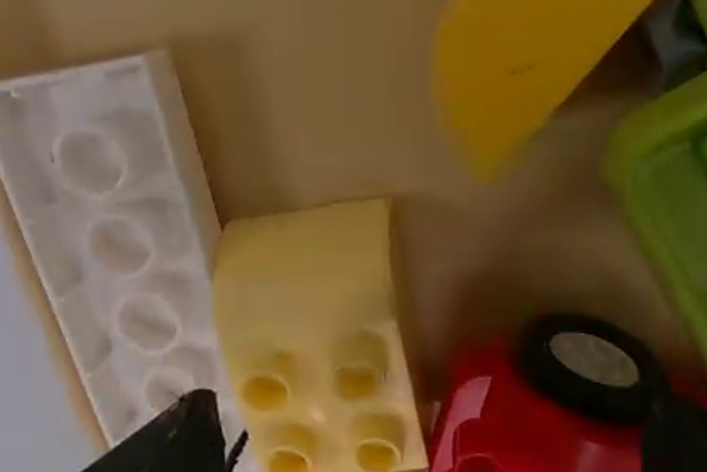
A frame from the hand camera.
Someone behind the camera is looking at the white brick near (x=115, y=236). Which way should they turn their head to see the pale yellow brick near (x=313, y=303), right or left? Right
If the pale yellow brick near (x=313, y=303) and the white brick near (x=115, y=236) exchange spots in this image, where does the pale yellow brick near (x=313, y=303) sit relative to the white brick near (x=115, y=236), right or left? Left
